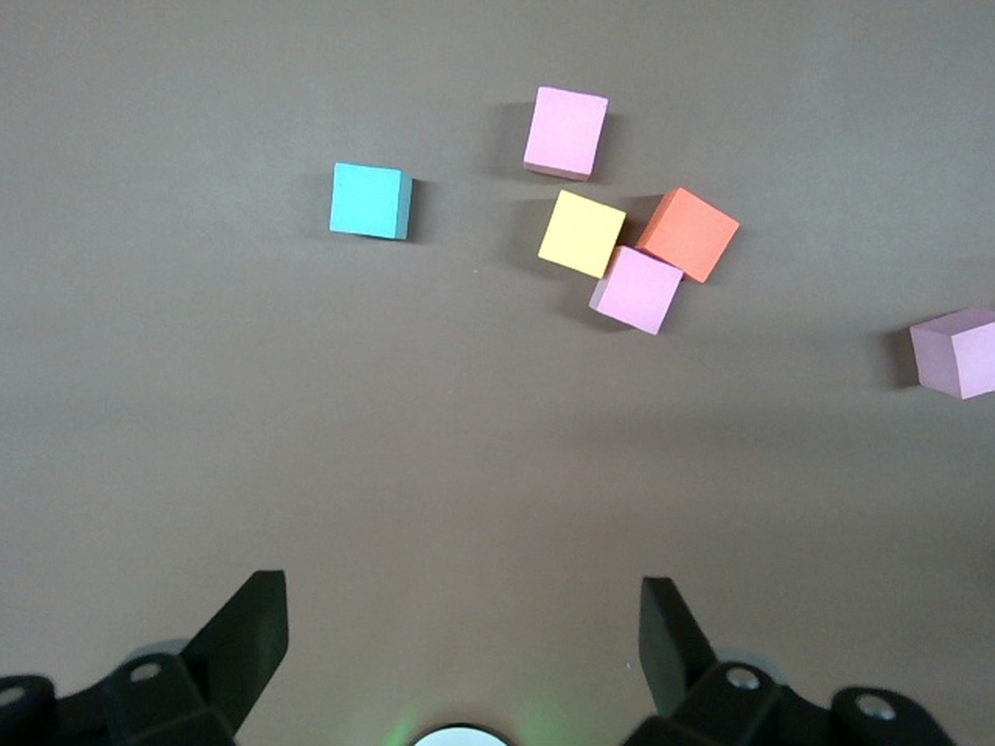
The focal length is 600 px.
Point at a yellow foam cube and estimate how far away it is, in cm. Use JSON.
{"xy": [585, 226], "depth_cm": 52.9}
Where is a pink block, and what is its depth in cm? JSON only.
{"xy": [568, 117], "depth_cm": 51.4}
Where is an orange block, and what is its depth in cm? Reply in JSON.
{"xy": [689, 233], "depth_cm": 53.2}
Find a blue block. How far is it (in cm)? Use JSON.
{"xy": [370, 198], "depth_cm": 53.1}
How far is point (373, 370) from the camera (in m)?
0.63
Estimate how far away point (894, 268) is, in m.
0.59
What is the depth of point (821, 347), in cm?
60.7
